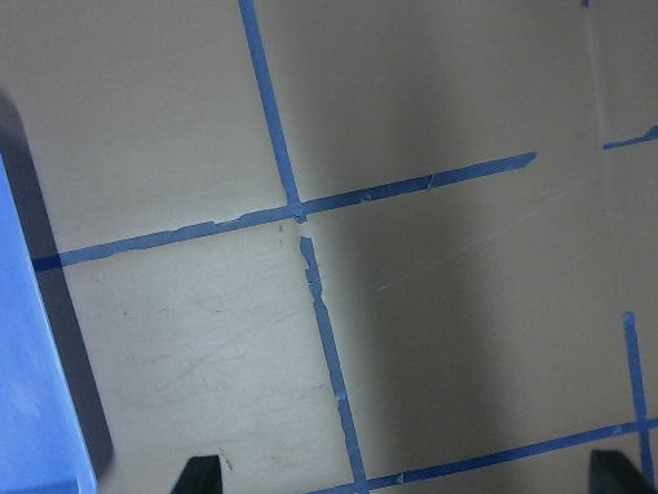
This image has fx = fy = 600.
(1) Depth to point <198, 146>, please. In centimeters, please. Return JSON.
Solution: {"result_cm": 44.2}
(2) What's the straight distance from point <313, 126> over to point <274, 267> (centimeters)? Return JSON.
Solution: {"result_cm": 11.0}
(3) Give me the range from the camera to point <313, 126>. In centimeters, please. Return JSON.
Solution: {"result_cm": 43.9}
(4) What's the camera depth reading for point <634, 36> (centimeters)? Return JSON.
Solution: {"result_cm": 42.8}
(5) I need to know if point <274, 75> is closer than 30 centimetres to the camera. Return JSON.
Solution: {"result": false}
